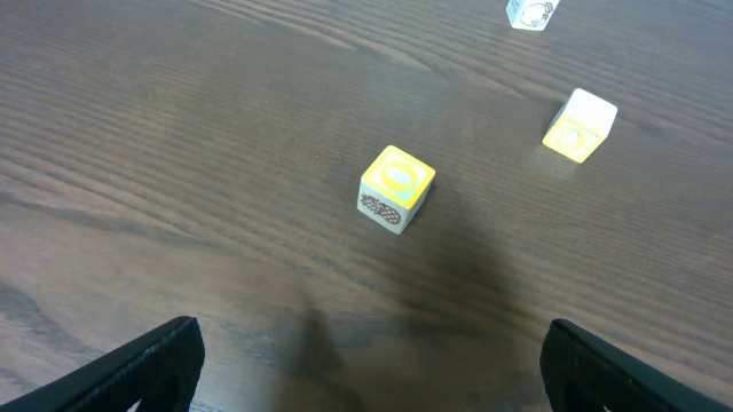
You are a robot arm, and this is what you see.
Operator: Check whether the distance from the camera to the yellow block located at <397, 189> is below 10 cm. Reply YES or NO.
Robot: NO
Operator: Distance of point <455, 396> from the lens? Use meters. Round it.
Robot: 0.17 m
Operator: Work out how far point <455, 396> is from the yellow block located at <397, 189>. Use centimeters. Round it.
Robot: 10 cm
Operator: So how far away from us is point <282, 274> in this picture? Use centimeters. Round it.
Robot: 19 cm
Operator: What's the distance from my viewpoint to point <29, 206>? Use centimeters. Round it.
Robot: 19 cm
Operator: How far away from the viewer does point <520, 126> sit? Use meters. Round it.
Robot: 0.26 m
